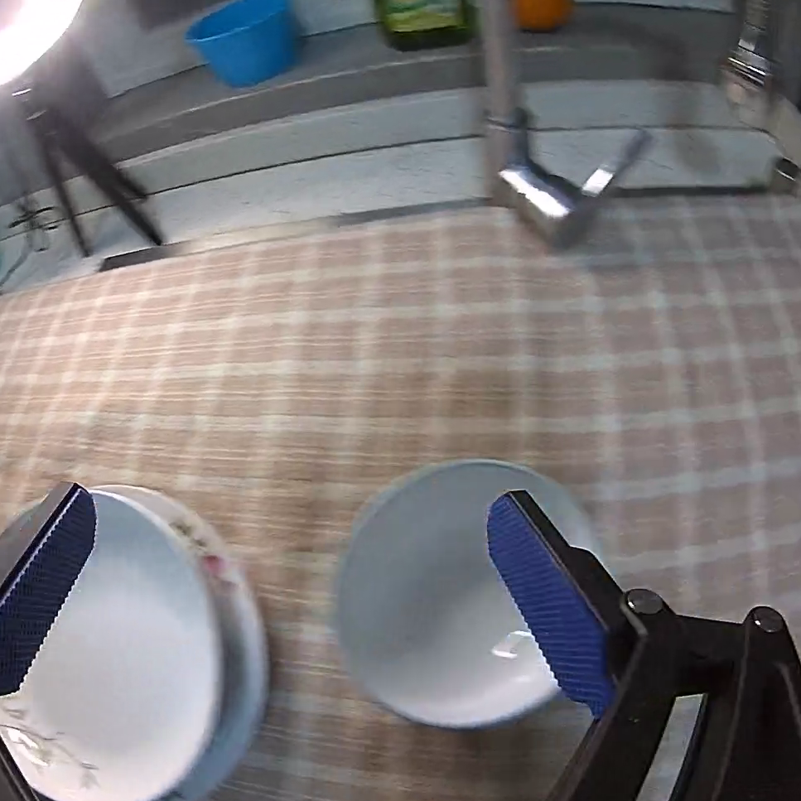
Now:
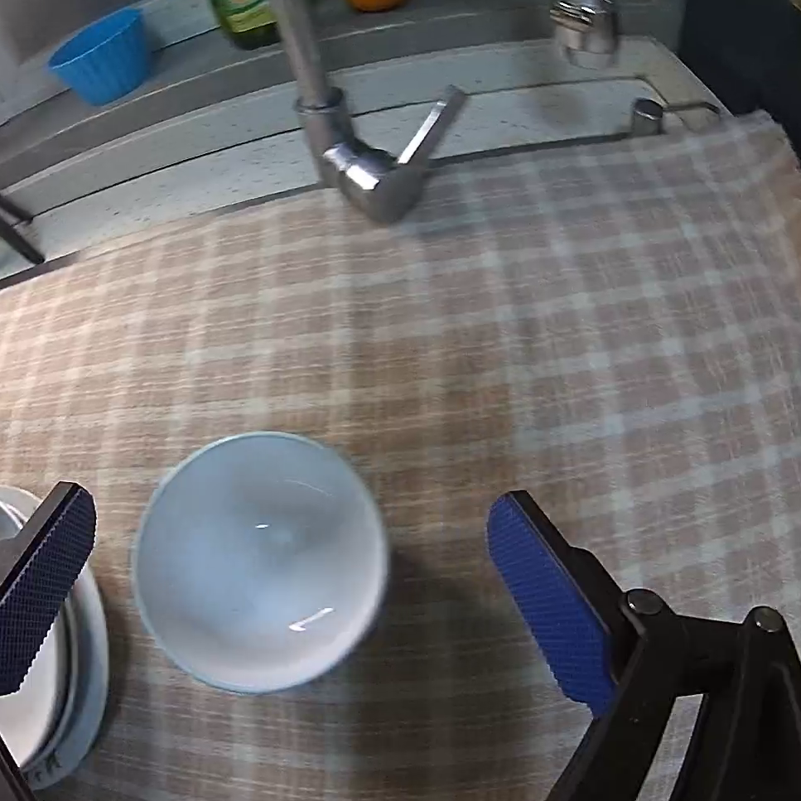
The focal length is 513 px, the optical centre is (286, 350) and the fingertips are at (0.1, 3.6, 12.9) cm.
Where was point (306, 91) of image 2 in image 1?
[498, 107]
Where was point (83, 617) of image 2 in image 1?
[238, 640]
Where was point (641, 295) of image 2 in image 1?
[781, 351]
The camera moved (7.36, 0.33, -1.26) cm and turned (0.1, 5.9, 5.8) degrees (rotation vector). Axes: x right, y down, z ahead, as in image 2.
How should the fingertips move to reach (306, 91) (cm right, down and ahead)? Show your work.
In image 1: (498, 107)
Lens distortion: too large to triangulate
Depth ≈ 29.4 cm
Right of the camera ≈ 1.3 cm
Down from the camera ≈ -16.3 cm
Offset = (right, down, depth) − fingertips = (1.3, -16.3, 29.4) − (0.1, 3.6, 12.9) = (1.2, -19.9, 16.5) cm
Between the fingers? no
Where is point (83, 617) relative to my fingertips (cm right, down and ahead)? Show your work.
In image 1: (238, 640)
Lens distortion: too large to triangulate
Depth ≈ 22.3 cm
Right of the camera ≈ -10.5 cm
Down from the camera ≈ 13.8 cm
Offset = (right, down, depth) − fingertips = (-10.5, 13.8, 22.3) − (0.1, 3.6, 12.9) = (-10.6, 10.2, 9.4) cm
Between the fingers? no
